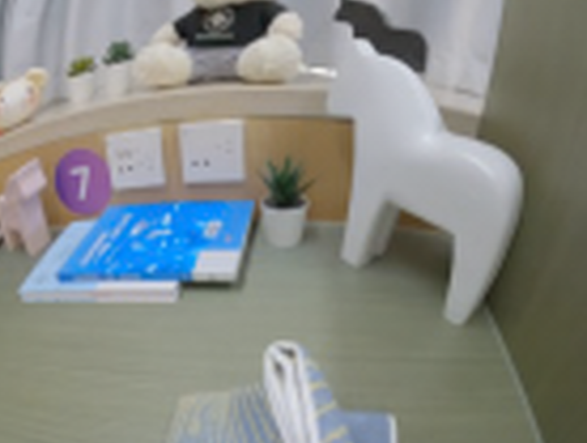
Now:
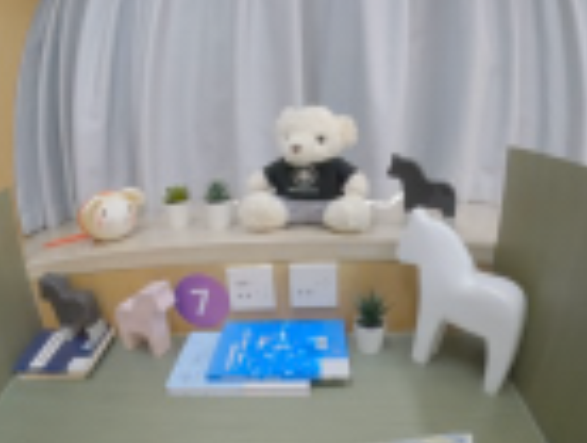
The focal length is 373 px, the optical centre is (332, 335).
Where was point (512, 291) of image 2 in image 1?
[501, 163]
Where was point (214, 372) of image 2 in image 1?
[67, 271]
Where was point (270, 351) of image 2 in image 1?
[141, 241]
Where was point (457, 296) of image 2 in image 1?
[409, 161]
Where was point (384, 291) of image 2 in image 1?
[308, 159]
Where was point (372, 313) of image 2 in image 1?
[286, 188]
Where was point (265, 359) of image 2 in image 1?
[131, 252]
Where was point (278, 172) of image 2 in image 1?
[190, 22]
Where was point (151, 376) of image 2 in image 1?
[16, 280]
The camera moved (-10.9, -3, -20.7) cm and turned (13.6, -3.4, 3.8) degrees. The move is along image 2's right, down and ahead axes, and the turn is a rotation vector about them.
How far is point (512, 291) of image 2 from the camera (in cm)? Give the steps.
In image 1: (501, 163)
Lens distortion: too large to triangulate
Estimated depth ≈ 52.2 cm
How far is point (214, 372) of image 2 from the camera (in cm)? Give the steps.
In image 1: (67, 271)
Lens distortion: too large to triangulate
Estimated depth ≈ 60.1 cm
